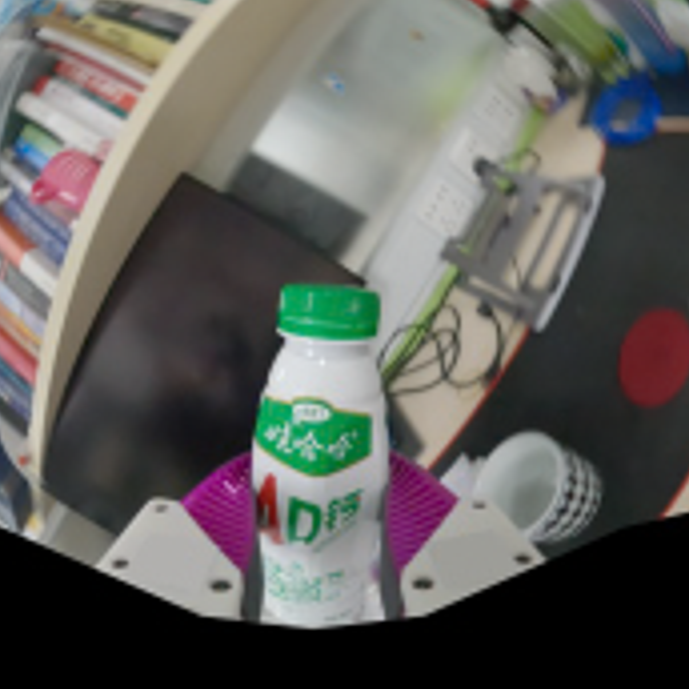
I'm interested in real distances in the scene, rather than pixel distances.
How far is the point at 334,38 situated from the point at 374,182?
284mm

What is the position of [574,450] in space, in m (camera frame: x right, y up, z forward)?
(0.218, -0.105, 0.264)

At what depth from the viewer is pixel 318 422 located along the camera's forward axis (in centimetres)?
10.2

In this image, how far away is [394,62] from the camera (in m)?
0.459

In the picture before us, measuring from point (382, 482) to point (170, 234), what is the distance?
444 millimetres

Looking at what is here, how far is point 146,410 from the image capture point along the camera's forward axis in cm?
43.1

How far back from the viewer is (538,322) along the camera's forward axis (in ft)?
1.229

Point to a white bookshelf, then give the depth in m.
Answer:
[174,98], 0.251 m

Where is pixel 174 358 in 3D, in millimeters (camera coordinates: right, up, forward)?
(-232, -23, 441)

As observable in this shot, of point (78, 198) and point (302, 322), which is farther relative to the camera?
point (78, 198)

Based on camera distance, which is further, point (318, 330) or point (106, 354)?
point (106, 354)

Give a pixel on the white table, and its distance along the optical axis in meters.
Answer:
(458,414), 0.450 meters

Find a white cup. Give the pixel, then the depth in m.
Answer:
(530, 486), 0.250 m

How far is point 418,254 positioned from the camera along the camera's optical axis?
57.5 cm

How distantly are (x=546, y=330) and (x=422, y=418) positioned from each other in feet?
0.753

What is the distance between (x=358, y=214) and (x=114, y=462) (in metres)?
0.557

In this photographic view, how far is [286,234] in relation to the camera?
482mm

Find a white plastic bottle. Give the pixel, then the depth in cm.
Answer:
(318,458), 10.1 cm

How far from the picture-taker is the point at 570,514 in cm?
18.7

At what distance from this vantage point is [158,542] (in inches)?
2.84

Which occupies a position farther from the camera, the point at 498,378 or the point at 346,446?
the point at 498,378
